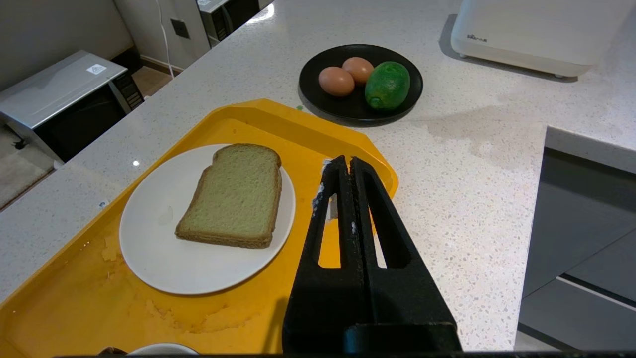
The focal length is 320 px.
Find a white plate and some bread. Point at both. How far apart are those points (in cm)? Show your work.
White plate: pixel (164, 258), depth: about 35.6 cm
Bread: pixel (231, 194), depth: about 38.8 cm
Gap in the image plane: about 9.6 cm
Depth gap = 38.8 - 35.6 = 3.2 cm
Distance = sqrt(gap in the image plane^2 + depth gap^2) = sqrt(9.6^2 + 3.2^2) = 10.1 cm
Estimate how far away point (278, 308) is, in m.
0.333
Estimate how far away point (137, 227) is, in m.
0.378
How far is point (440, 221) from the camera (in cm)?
39.5
